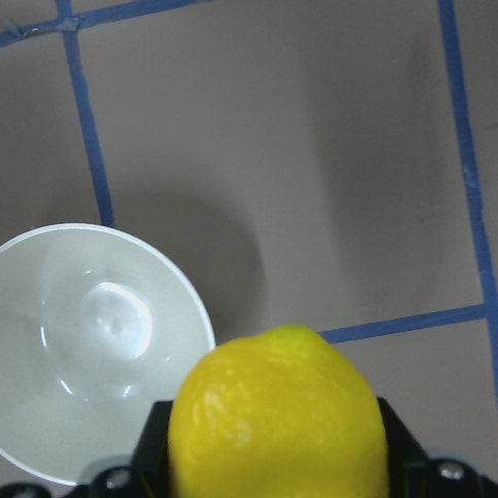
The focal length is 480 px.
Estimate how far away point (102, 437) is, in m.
0.31
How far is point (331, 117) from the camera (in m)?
0.32
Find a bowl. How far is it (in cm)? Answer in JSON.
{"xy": [79, 327], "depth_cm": 33.9}
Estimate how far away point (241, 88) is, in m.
0.32
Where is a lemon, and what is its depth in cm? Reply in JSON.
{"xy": [275, 417], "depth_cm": 12.0}
